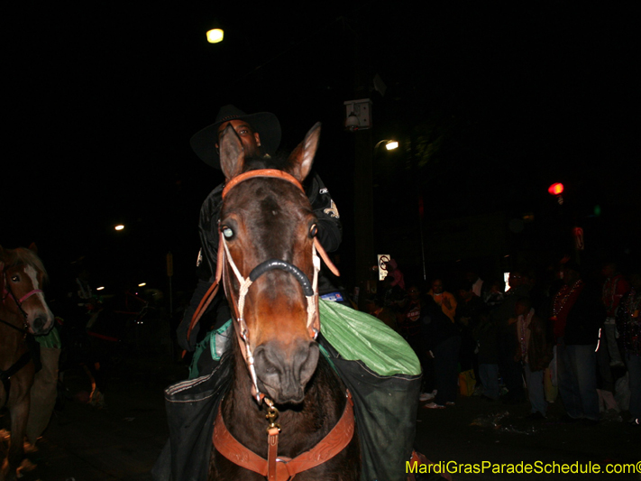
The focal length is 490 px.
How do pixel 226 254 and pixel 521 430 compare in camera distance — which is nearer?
pixel 226 254

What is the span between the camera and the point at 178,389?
265 cm

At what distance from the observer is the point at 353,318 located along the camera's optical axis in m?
3.00

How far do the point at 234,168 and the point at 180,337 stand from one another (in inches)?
51.6

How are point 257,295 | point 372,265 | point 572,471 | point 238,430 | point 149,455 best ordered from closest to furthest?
point 257,295, point 238,430, point 572,471, point 149,455, point 372,265

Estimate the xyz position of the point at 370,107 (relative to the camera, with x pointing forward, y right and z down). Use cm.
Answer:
(1022, 103, -275)

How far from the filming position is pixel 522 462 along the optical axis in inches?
226

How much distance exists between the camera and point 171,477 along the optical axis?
2795 mm

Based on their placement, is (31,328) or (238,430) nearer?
(238,430)

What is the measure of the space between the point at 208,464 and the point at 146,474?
3.83 m

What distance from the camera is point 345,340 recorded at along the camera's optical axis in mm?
2876

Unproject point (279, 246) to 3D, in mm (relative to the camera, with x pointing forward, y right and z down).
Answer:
(2079, -174, 26)

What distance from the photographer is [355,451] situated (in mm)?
2602

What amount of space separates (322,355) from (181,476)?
0.97m

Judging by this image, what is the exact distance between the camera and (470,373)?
31.7 ft

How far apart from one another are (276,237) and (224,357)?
3.52 feet

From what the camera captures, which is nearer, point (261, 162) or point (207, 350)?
point (261, 162)

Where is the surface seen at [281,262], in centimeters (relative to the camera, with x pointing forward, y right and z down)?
(200, -16, 9)

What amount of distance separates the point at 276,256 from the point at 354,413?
124 centimetres

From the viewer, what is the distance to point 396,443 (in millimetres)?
2687

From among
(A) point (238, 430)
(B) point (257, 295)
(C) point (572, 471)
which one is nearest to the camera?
(B) point (257, 295)

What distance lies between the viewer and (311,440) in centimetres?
238

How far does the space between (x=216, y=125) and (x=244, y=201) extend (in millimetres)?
1515
